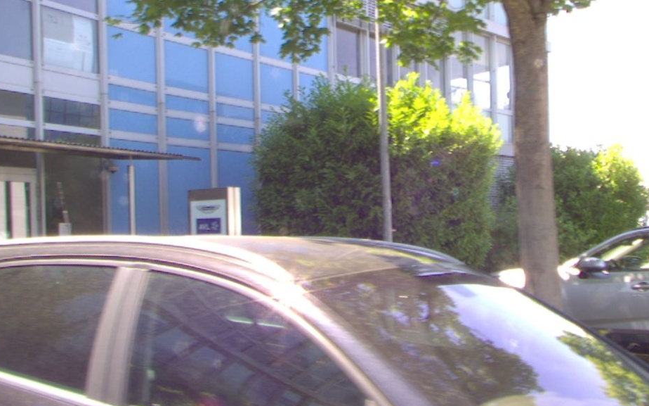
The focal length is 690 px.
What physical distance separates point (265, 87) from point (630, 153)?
32.5 ft

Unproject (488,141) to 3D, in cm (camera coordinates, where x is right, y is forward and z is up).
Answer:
(297, 1242, 106)

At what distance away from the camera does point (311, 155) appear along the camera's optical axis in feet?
37.7

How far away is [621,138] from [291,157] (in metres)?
11.7

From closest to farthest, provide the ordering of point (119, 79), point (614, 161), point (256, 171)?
point (119, 79) → point (256, 171) → point (614, 161)

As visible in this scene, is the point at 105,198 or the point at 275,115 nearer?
the point at 105,198

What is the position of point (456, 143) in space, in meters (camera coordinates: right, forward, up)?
(2.29, 11.87, 0.98)

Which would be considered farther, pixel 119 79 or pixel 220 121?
pixel 220 121

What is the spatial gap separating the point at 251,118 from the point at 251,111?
0.13 metres

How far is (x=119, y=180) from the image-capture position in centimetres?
1202

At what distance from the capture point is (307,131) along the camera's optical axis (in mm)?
12013

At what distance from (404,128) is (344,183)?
1284 millimetres

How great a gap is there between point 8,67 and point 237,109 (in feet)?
15.5

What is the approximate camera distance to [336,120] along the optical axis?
11570mm

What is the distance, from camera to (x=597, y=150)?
18866 mm

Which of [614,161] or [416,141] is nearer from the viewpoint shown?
[416,141]

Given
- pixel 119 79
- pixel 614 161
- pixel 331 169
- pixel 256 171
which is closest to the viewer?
pixel 331 169

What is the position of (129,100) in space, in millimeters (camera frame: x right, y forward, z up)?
(-3399, 12260, 1695)

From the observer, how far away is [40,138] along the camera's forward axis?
10.8 metres

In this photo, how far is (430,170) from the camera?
11.5m

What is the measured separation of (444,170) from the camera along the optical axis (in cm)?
1187

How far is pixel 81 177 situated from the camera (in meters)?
12.2

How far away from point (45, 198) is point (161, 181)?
236 centimetres
